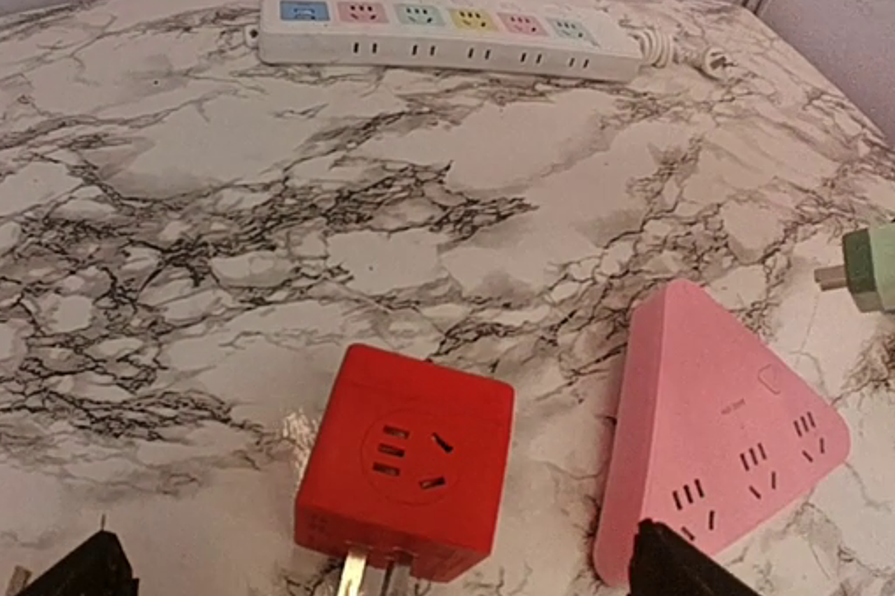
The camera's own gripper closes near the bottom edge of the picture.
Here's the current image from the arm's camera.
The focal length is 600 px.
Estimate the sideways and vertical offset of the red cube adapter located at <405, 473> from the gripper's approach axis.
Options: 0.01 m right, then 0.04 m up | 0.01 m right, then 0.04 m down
0.01 m right, then 0.04 m down
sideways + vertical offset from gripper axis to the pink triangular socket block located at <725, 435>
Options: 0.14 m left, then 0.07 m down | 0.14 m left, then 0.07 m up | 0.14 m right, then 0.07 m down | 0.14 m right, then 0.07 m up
0.14 m right, then 0.07 m down
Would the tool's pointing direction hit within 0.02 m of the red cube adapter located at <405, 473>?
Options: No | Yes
No
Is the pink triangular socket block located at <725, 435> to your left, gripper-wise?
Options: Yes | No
No
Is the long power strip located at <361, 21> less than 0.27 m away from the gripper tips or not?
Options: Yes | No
No
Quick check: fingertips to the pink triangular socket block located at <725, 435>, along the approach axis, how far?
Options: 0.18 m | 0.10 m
0.10 m
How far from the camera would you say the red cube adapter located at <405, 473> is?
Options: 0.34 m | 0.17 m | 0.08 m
0.17 m
